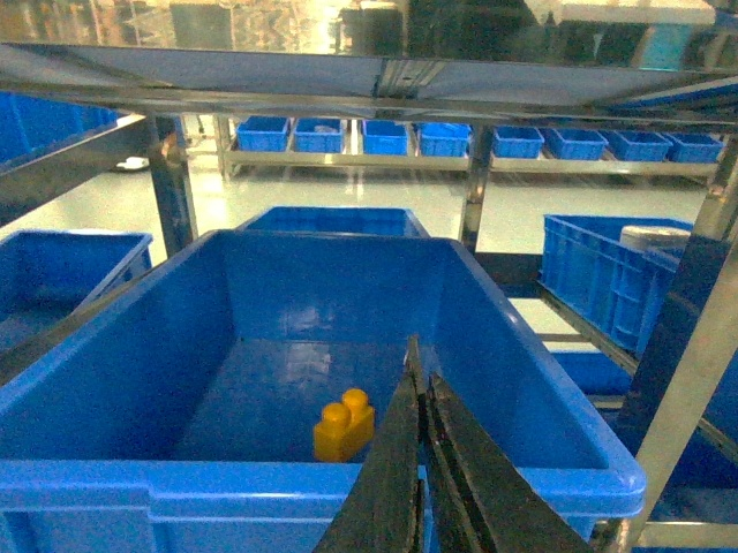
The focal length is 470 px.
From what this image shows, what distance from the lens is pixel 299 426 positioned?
1.713ft

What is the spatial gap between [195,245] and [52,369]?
0.30 metres

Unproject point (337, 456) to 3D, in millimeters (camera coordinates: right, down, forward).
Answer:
(-39, 166, 452)

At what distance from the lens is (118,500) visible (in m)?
0.21

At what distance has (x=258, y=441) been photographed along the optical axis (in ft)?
1.63

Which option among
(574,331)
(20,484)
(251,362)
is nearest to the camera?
(20,484)

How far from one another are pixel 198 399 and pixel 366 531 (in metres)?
0.54

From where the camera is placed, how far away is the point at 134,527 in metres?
0.22

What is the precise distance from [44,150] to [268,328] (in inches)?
16.23

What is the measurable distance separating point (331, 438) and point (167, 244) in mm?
807

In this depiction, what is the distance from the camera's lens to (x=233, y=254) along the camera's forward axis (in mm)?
661

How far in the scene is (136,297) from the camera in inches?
16.08

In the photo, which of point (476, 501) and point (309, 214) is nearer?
point (476, 501)

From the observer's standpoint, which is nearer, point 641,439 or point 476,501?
point 476,501

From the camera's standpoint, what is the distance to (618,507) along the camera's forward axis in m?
0.22

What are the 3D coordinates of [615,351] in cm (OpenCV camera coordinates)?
(41.8, 11.3, 81.0)

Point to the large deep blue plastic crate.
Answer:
[542, 442]

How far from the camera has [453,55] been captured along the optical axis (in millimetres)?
230
